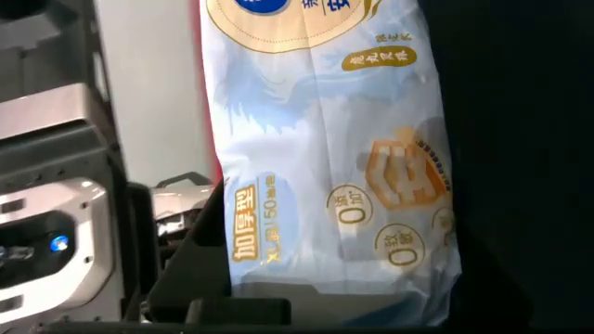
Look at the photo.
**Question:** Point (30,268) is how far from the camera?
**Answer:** 325 millimeters from the camera.

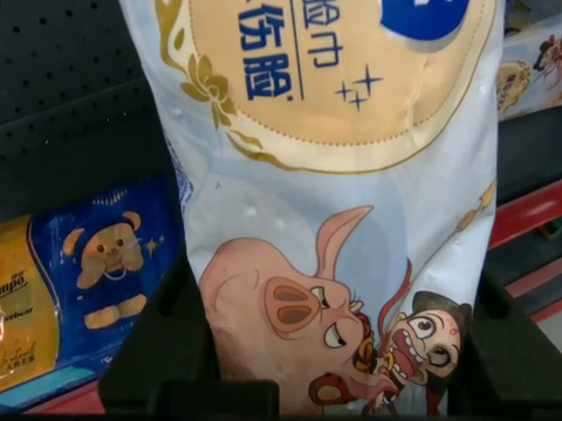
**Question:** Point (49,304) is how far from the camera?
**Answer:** 291 millimeters from the camera.

